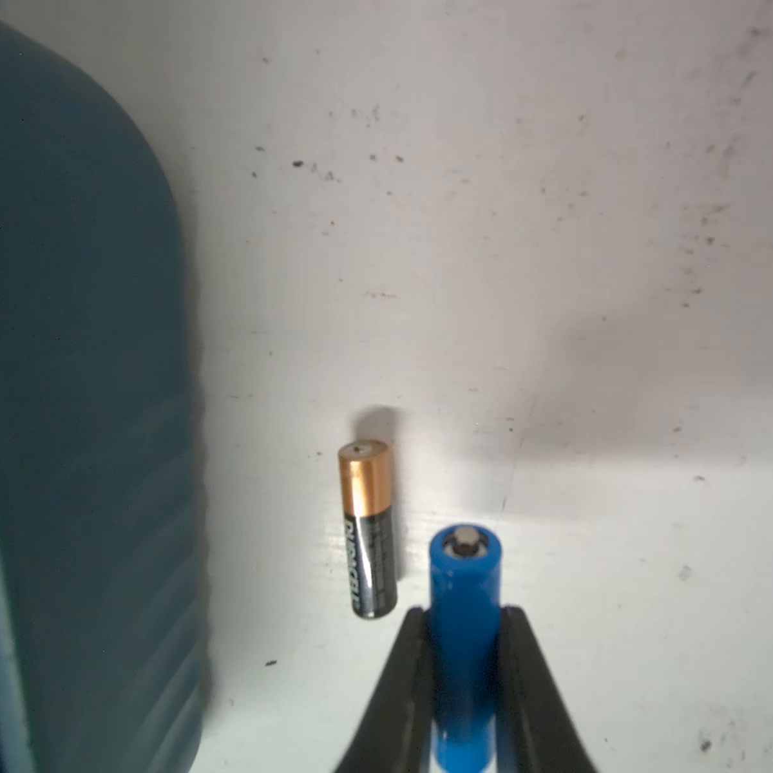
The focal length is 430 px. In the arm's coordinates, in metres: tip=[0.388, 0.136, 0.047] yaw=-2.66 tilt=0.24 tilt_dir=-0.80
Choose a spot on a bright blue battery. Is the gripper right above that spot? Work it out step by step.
Bright blue battery: at (465, 576)
Going straight down, the gripper lands at: (454, 633)
Error right in the image ≈ 0.003 m
Error up in the image ≈ 0.022 m
Image right, in the arm's axes = (cos(yaw), sin(yaw)) = (cos(-2.66), sin(-2.66)) = (-0.886, -0.463)
Image up, in the arm's axes = (-sin(yaw), cos(yaw)) = (0.463, -0.886)
Move = error right × image right + error up × image up = 0.003 × (-0.886, -0.463) + 0.022 × (0.463, -0.886) = (0.008, -0.021) m
Target = tip + move = (0.388, 0.136) + (0.008, -0.021) = (0.396, 0.115) m
Distance to move = √(0.008² + (-0.021)²) = 0.022 m
Lined up (within 0.02 m)? 0.022 ≥ 0.02, so no
